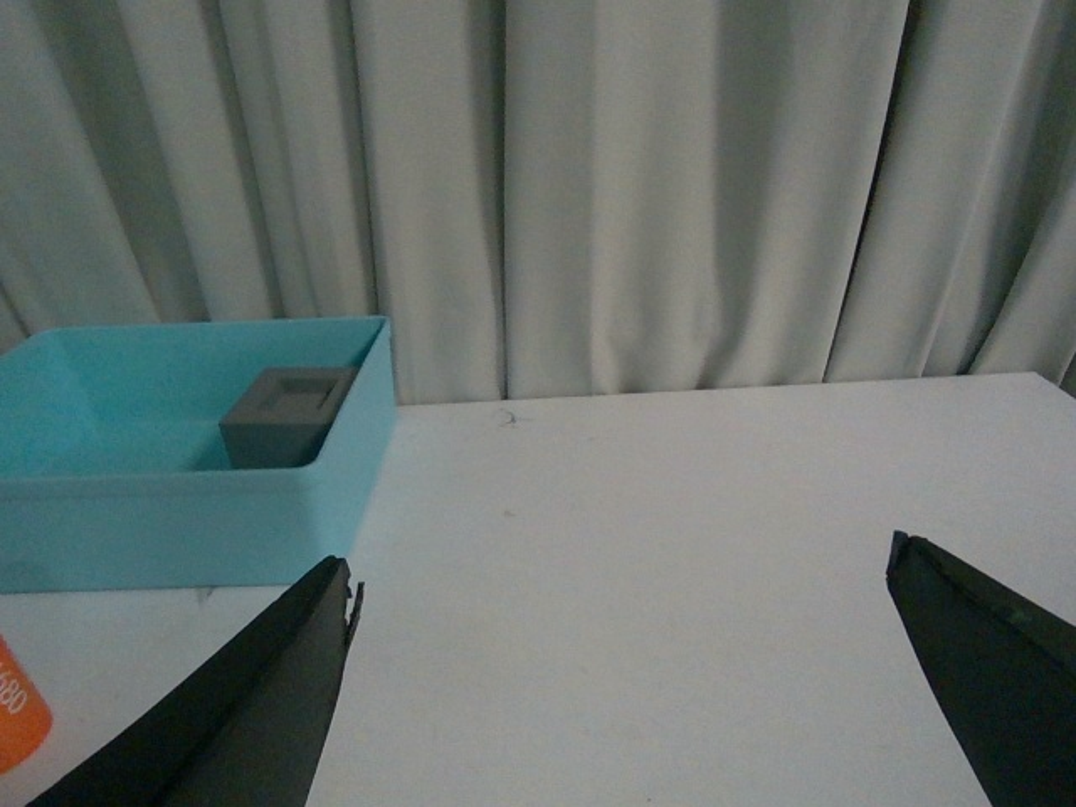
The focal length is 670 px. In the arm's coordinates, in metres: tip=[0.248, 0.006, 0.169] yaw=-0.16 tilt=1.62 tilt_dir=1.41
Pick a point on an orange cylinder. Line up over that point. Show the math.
Orange cylinder: pixel (27, 706)
Going straight down, the gripper lands: below the picture
Offset right in the picture ≈ -0.288 m
Offset up in the picture ≈ 0.161 m
Picture right, in the arm's axes = (cos(yaw), sin(yaw)) = (cos(-0.16), sin(-0.16)) = (0.987, -0.159)
Picture up, in the arm's axes = (-sin(yaw), cos(yaw)) = (0.159, 0.987)
Move = offset right × picture right + offset up × picture up = -0.288 × (0.987, -0.159) + 0.161 × (0.159, 0.987) = (-0.259, 0.205) m
Goal = tip + move = (0.248, 0.006) + (-0.259, 0.205) = (-0.011, 0.211) m
Length of the move = √((-0.259)² + 0.205²) = 0.330 m
Already lined up (within 0.02 m)? 0.330 ≥ 0.02, so no
